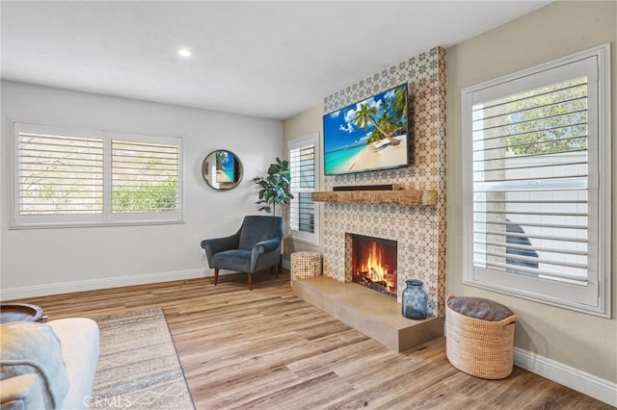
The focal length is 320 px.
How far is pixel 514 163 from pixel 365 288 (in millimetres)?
1947

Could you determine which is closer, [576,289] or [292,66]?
[576,289]

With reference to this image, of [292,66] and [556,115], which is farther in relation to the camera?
[292,66]

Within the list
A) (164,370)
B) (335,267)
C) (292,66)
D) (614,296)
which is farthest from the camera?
(335,267)

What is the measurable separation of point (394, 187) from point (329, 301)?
4.38 feet

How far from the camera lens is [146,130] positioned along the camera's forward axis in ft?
14.5

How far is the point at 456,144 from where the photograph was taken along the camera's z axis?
268 cm

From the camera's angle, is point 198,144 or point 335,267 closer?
point 335,267

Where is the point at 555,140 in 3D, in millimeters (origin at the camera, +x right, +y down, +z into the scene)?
(1603, -416, 2096)

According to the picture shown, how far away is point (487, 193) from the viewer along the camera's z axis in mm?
2482

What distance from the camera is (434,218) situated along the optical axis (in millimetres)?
2762

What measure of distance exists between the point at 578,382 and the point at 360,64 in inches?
117

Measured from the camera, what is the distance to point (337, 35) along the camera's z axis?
2564mm

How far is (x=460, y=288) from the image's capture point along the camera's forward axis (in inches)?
105

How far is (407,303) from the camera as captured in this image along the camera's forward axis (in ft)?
8.93

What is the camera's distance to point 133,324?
3016 millimetres

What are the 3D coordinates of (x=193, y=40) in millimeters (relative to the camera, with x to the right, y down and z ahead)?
(-948, -1353, 2660)

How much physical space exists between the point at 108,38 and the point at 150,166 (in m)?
2.09

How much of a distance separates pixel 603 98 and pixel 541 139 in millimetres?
369

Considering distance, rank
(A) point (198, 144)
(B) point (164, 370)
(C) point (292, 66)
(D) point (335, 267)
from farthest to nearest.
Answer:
(A) point (198, 144)
(D) point (335, 267)
(C) point (292, 66)
(B) point (164, 370)

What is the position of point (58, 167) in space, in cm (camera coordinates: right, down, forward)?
(-302, -45, 390)

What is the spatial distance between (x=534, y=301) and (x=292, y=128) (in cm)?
397

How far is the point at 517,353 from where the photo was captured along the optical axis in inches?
91.1
